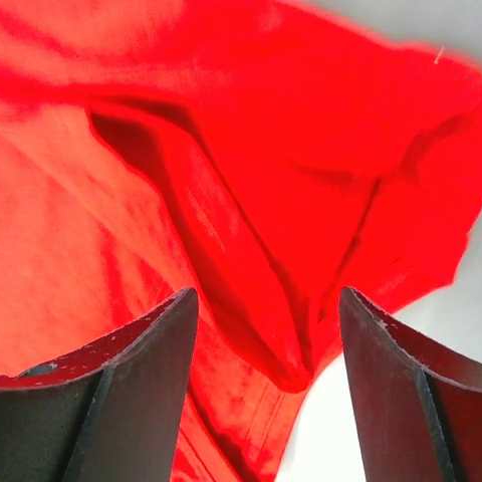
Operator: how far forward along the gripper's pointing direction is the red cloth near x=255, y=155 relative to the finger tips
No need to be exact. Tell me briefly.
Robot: 61 millimetres along the approach axis.
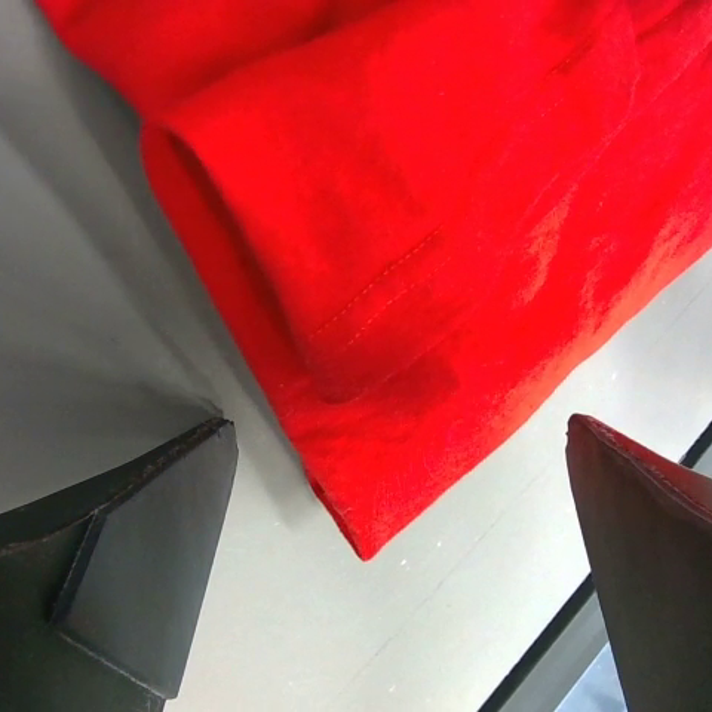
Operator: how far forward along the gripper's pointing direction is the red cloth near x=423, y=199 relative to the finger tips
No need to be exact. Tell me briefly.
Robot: 13 millimetres along the approach axis.
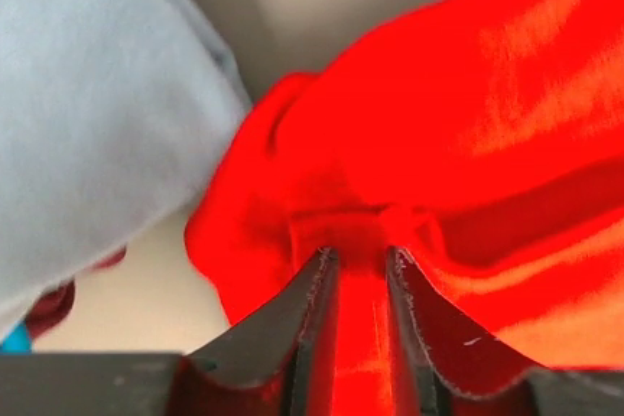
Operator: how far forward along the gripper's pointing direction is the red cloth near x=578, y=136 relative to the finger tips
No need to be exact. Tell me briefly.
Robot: 14 millimetres along the approach axis.
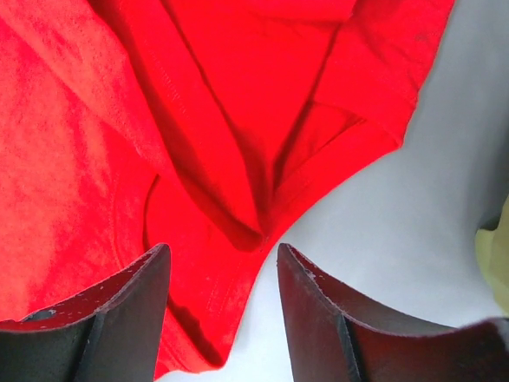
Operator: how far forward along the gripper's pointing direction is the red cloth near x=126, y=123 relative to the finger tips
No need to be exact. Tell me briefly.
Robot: 58 millimetres along the approach axis.
